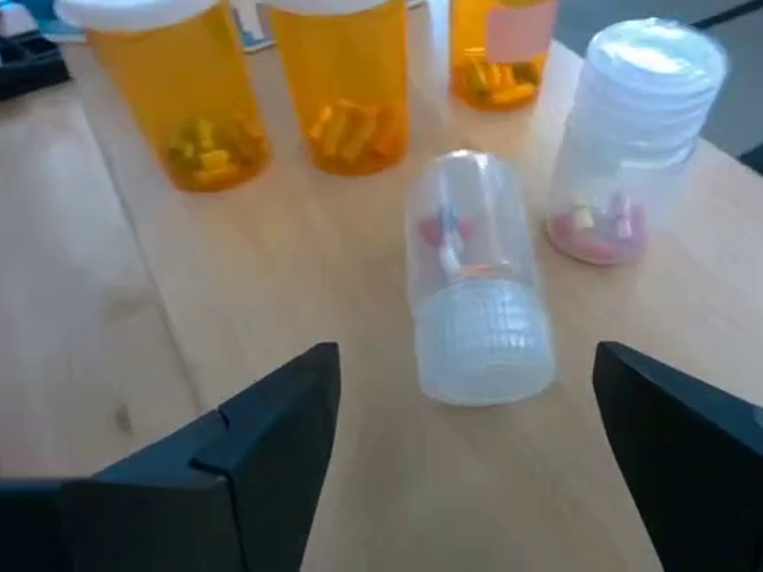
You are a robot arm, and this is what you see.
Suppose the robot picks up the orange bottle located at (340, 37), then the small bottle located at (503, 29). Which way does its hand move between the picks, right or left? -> right
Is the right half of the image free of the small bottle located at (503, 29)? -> no
